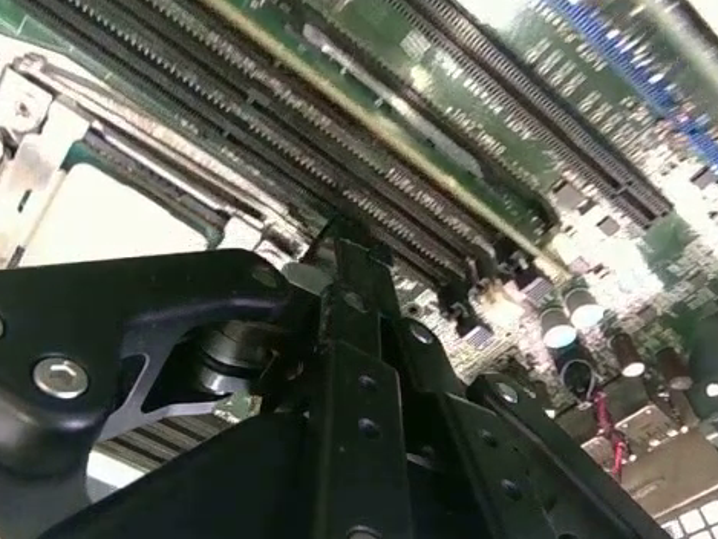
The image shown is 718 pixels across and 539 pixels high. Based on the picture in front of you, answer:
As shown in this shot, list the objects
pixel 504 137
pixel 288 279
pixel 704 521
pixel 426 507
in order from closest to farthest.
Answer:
pixel 426 507 < pixel 288 279 < pixel 504 137 < pixel 704 521

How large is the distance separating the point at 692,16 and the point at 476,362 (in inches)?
5.39

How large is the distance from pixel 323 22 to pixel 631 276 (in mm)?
109

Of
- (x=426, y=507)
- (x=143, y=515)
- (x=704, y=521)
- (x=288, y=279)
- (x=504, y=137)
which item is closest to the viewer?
(x=143, y=515)

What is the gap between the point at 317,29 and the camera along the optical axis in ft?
0.43

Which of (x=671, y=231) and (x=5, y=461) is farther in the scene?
(x=671, y=231)

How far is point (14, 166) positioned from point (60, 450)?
0.10 m

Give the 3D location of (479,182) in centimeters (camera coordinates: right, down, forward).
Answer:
(3.0, -2.1, 15.5)

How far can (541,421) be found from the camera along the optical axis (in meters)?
0.12

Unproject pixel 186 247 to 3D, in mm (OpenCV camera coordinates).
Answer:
(-46, -6, 159)

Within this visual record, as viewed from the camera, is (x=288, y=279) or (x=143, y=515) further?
(x=288, y=279)

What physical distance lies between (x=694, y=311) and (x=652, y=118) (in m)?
0.07

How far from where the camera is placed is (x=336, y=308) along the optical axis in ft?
0.39

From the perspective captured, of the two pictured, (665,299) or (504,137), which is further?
(665,299)

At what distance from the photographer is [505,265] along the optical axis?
158 mm

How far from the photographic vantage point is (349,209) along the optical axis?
15.9 centimetres

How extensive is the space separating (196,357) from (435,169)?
0.08 meters

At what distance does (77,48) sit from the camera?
5.27 inches

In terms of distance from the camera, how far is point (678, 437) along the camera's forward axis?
188 mm

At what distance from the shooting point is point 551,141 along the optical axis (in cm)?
14.3

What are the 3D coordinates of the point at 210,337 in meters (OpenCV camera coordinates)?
(-0.027, 0.012, 0.108)

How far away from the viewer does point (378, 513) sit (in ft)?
0.23

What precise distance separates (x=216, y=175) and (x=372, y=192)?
0.131ft
